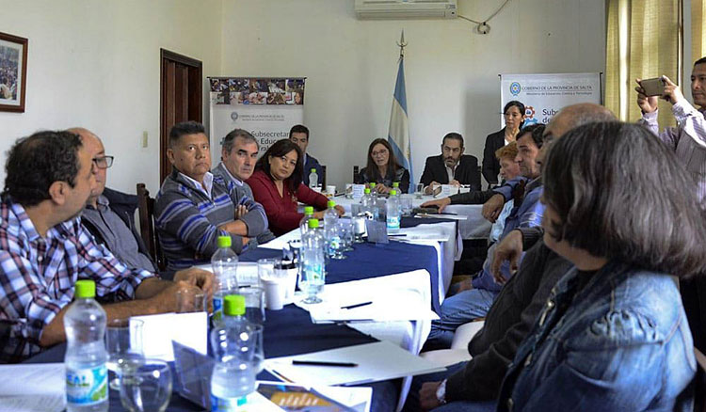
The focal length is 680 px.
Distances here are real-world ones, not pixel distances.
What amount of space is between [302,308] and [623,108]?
542 centimetres

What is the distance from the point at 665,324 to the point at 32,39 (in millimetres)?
4825

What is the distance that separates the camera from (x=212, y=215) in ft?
11.1

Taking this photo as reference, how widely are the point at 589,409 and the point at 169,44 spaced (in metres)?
6.67

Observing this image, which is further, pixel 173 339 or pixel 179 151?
pixel 179 151

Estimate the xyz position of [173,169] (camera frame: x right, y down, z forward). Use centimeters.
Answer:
(-88, -18, 332)

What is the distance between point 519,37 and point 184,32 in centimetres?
386

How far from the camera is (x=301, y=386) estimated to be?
1.27 meters

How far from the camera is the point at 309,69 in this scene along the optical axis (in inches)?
331

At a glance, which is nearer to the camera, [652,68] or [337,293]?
[337,293]

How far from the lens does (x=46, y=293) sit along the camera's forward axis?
165 centimetres

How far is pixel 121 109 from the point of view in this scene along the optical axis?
6.14 meters

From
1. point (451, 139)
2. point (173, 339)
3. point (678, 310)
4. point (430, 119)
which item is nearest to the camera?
point (678, 310)

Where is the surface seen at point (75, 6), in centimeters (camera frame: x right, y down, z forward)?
(-216, -156, 529)

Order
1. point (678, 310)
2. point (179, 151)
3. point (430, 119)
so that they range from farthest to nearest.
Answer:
point (430, 119)
point (179, 151)
point (678, 310)

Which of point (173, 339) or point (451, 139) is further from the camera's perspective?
point (451, 139)

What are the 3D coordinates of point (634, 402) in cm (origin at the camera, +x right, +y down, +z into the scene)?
(44, 30, 105)

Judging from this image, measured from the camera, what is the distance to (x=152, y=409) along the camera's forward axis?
1062 millimetres

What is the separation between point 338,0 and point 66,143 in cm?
697

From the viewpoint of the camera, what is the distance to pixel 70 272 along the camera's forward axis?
6.16 ft

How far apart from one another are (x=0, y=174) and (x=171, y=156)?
1856 millimetres

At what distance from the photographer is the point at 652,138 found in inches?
44.1

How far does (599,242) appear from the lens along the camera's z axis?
43.0 inches
